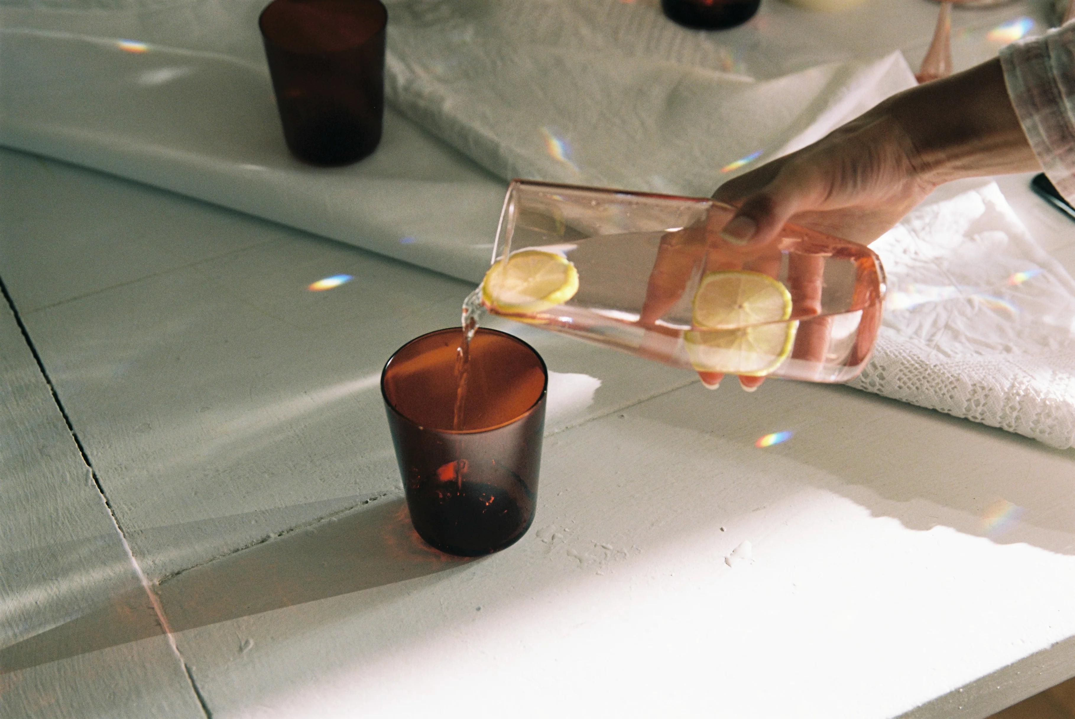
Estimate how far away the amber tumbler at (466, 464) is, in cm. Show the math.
Opposite edges: (461, 330), (462, 556)
True span ≈ 12.9 cm
Apparent span = √((462 − 461)² + (556 − 330)²) = 226 px
Focal length ≈ 930 px
Depth = focal length × true span / apparent span = 930 × 12.9 / 226 = 53.1 cm
